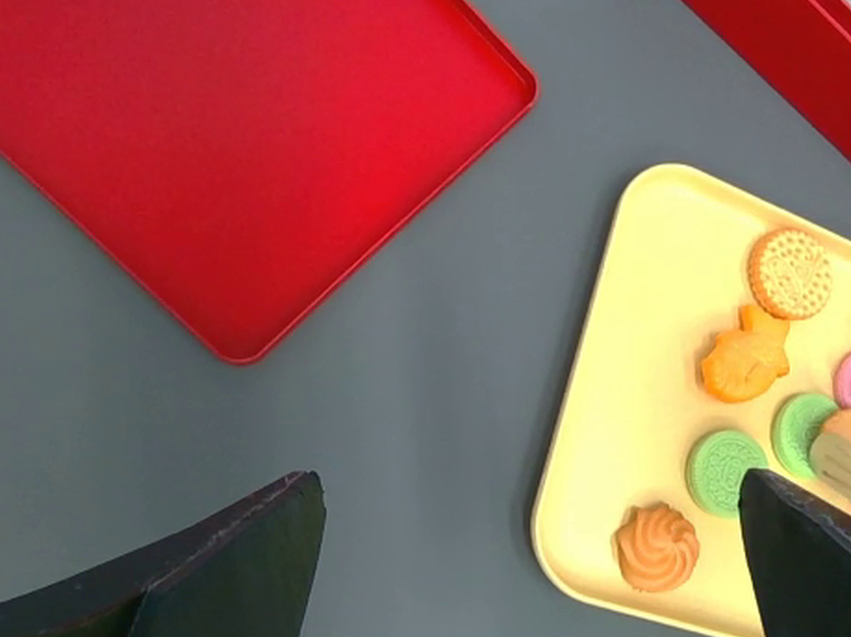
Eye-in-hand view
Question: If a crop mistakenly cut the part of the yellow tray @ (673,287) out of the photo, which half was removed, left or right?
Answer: right

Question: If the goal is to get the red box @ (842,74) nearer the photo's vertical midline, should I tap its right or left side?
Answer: right

